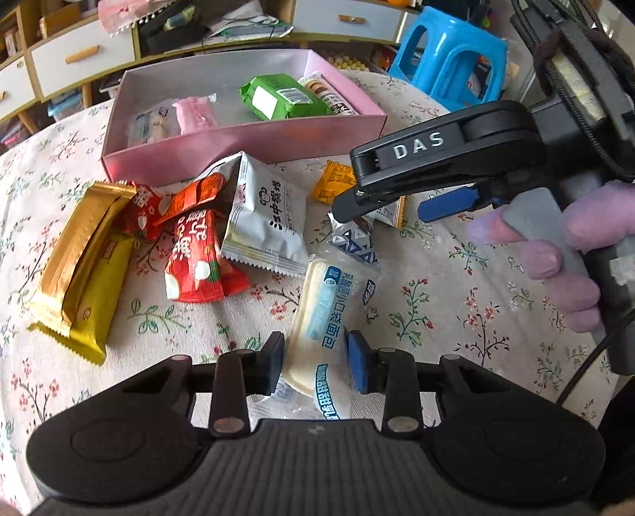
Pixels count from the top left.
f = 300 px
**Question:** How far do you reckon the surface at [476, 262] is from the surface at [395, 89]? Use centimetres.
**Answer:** around 32.4 centimetres

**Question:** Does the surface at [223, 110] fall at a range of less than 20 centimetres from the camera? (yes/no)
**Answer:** no

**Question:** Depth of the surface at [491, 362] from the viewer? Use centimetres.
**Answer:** around 18.0 centimetres

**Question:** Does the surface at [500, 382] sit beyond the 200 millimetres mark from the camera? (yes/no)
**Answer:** no

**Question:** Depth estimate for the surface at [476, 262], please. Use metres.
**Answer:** around 0.227 metres

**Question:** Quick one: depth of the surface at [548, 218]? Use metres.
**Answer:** around 0.095 metres

